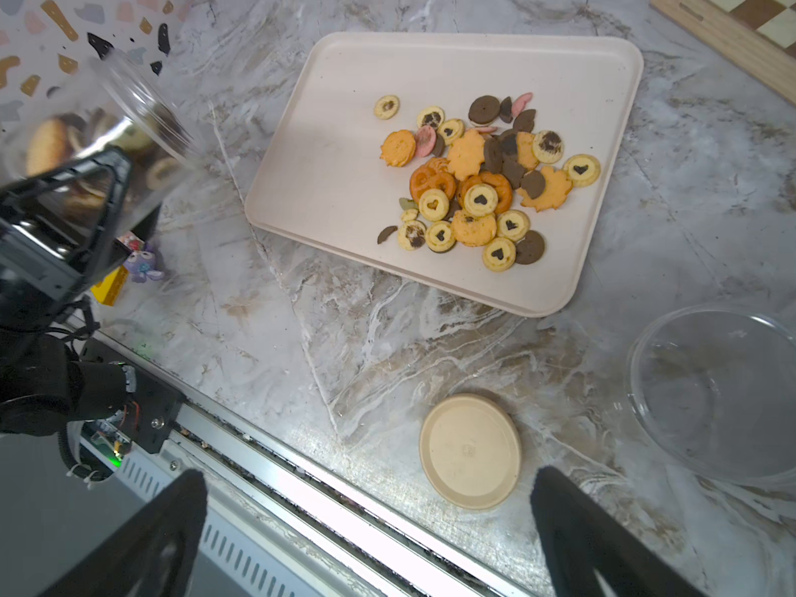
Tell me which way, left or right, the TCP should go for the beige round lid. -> right
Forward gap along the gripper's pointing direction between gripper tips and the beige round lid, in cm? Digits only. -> 13.3
